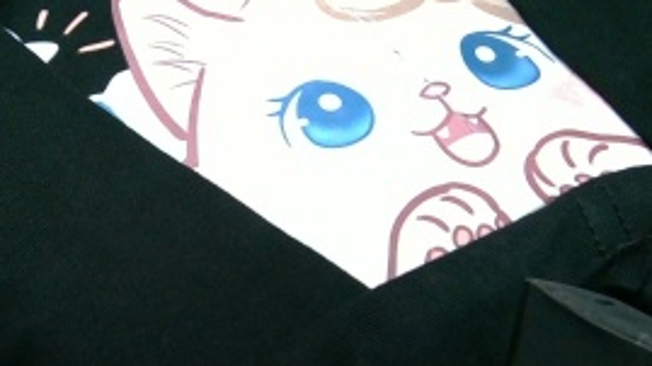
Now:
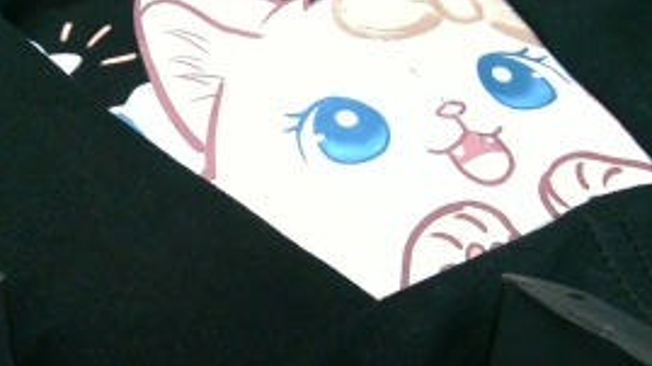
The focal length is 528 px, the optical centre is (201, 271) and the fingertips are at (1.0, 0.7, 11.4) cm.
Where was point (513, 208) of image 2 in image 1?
[499, 189]
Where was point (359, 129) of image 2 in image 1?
[343, 113]
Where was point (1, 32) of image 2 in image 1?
out of view
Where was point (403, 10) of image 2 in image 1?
out of view
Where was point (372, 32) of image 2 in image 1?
[353, 13]
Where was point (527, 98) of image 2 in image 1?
[511, 77]
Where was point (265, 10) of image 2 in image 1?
out of view
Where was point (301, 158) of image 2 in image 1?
[285, 143]
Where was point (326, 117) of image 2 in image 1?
[309, 101]
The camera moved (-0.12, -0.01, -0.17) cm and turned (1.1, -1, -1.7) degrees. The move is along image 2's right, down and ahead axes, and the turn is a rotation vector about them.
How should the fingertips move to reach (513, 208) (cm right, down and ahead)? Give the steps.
Match in image 1: (499, 189)
Lens distortion: small
Corrected for the turn = (499, 189) rotated by (-1.1, 1, 1.7) degrees = (513, 208)
Disparity in x = 513 − 513 = 0 px, too small to triangulate
Depth ≈ 11.6 cm
Right of the camera = (x − centre x) × depth ÷ focal length = (513 − 201) × 11.6 ÷ 528 = 6.9 cm
Down from the camera = (y − centre y) × depth ÷ focal length = (208 − 271) × 11.6 ÷ 528 = -1.4 cm
From the fingertips = (right, down, depth) − fingertips = (6.9, -1.4, 11.6) − (1.0, 0.7, 11.4) = (5.9, -2.1, 0.2) cm
Between the fingers? no
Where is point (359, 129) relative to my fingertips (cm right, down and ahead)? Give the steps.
Match in image 1: (343, 113)
Lens distortion: small
Corrected for the turn = (343, 113) rotated by (-1.1, 1, 1.7) degrees = (357, 128)
Disparity in x = 357 − 359 = -2 px, too small to triangulate
Depth ≈ 12.7 cm
Right of the camera = (x − centre x) × depth ÷ focal length = (359 − 201) × 12.7 ÷ 528 = 3.8 cm
Down from the camera = (y − centre y) × depth ÷ focal length = (129 − 271) × 12.7 ÷ 528 = -3.4 cm
From the fingertips = (right, down, depth) − fingertips = (3.8, -3.4, 12.7) − (1.0, 0.7, 11.4) = (2.8, -4.1, 1.3) cm
Between the fingers? no
